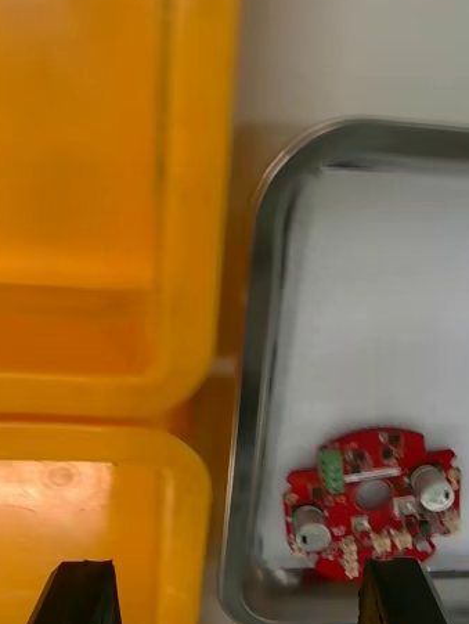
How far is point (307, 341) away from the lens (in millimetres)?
244

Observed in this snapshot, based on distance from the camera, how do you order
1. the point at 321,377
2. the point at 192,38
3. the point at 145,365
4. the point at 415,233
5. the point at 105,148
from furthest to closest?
the point at 321,377, the point at 415,233, the point at 105,148, the point at 145,365, the point at 192,38

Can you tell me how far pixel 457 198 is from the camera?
224 mm

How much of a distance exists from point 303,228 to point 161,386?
9.2 centimetres

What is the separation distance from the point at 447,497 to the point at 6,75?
0.262 meters

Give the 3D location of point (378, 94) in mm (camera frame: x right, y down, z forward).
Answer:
(56, -84, 209)

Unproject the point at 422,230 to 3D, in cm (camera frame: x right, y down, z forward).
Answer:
(8.0, -3.4, 22.9)

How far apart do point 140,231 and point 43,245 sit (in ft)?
0.129

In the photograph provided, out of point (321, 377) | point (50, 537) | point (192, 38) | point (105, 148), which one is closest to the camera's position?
point (192, 38)

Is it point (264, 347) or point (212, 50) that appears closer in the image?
point (212, 50)

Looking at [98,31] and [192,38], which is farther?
[98,31]

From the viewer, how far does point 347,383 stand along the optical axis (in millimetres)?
255

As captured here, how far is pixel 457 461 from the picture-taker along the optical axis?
0.277m

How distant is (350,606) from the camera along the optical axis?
0.957ft

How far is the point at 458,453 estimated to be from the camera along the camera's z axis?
0.903 ft

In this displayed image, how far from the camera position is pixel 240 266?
0.230 meters

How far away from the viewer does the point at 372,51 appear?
204mm

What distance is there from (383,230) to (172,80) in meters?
0.119

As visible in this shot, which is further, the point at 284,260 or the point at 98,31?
the point at 284,260

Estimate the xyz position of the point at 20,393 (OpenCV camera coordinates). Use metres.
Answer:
(-0.068, 0.026, 0.173)

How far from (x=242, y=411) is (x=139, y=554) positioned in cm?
12.0

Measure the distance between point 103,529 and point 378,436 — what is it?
0.488 ft

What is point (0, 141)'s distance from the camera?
0.671 feet
